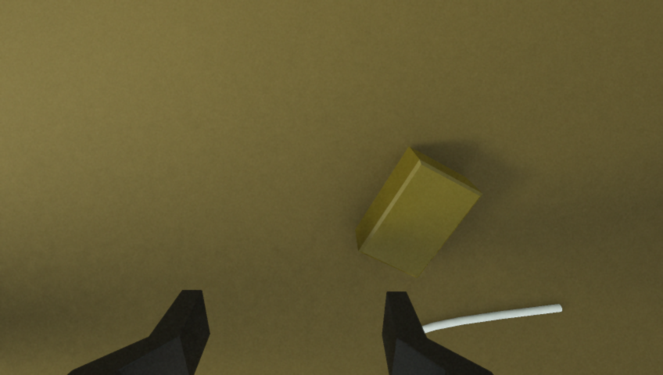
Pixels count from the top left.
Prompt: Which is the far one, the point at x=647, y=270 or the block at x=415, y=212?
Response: The point at x=647, y=270.

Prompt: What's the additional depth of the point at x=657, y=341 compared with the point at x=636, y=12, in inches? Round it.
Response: 3 inches.

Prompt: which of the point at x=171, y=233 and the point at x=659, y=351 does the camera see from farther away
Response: The point at x=659, y=351.

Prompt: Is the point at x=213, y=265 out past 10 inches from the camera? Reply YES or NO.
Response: NO.

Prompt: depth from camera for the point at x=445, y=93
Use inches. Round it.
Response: 5 inches.

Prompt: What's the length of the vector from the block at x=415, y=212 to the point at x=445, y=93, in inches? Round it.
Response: 2 inches.

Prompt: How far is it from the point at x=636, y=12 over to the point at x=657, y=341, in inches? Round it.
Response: 7 inches.

